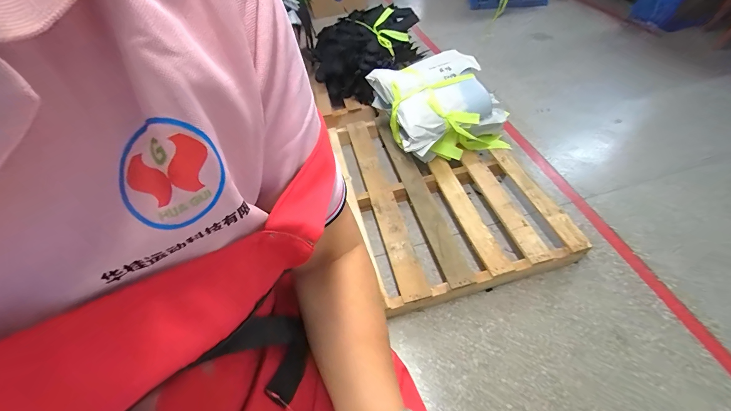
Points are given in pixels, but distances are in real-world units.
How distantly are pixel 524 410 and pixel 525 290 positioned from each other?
0.363 m

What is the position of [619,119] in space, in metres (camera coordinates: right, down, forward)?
(1.418, -0.481, 1.723)

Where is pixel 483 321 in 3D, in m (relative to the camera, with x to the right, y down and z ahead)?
(0.388, 0.380, 1.014)

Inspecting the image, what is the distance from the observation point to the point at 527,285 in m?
1.067

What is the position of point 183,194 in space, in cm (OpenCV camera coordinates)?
(-7.9, -0.5, 13.4)

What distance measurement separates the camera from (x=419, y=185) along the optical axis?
1.284 meters

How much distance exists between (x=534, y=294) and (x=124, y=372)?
1168 millimetres

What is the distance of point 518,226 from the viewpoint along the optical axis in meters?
1.107

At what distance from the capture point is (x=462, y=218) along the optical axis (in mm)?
1191

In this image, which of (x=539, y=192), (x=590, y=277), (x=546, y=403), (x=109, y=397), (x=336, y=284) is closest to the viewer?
(x=109, y=397)

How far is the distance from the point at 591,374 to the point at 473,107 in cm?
103.5

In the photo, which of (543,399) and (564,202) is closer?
(543,399)

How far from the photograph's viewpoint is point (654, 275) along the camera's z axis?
1.053m

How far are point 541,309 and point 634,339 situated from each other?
0.842 feet

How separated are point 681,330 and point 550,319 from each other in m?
0.369

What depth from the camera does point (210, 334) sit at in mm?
160

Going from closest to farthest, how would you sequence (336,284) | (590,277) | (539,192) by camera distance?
1. (336,284)
2. (590,277)
3. (539,192)

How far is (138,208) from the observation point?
0.435ft

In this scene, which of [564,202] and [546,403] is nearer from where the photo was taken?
[546,403]

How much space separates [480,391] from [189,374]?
932mm

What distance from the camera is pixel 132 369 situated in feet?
0.443

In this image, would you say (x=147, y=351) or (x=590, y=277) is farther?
(x=590, y=277)

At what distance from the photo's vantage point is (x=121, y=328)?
13.5 cm
